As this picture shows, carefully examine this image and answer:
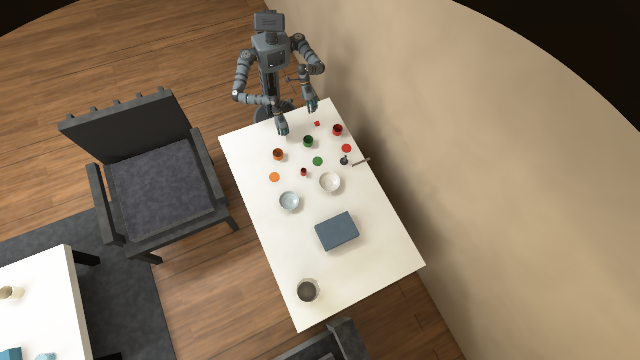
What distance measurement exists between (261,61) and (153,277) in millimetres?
1892

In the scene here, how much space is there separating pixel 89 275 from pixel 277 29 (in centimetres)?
236.8

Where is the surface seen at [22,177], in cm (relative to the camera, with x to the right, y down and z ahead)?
(-263.5, -2.2, 273.7)

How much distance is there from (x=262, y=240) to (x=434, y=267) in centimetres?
135.3

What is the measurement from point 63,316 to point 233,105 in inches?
85.30

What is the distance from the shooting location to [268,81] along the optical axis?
2475mm

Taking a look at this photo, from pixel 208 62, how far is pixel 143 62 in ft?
2.214

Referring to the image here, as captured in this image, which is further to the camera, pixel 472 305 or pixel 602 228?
pixel 472 305

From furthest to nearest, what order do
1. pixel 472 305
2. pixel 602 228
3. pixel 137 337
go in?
pixel 137 337 → pixel 472 305 → pixel 602 228

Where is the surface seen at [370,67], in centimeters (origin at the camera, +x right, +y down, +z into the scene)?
(34.0, -75.7, 208.0)

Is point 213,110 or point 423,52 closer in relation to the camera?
point 423,52

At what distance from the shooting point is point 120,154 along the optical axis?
2.275 metres

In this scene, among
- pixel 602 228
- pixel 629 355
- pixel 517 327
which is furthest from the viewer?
pixel 517 327

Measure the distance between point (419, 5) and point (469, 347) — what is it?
2.345 meters

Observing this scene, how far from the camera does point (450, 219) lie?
190.1 cm

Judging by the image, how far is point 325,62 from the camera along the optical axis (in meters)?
2.757

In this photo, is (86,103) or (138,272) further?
(86,103)

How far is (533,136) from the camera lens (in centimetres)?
117.7

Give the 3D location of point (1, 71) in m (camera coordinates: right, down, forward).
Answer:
(-3.227, -1.099, 3.131)

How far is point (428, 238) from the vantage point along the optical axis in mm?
2254

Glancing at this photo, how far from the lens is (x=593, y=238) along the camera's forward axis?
1115mm

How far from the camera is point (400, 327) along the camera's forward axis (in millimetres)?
2500

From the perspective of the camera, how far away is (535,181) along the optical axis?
124.5 cm
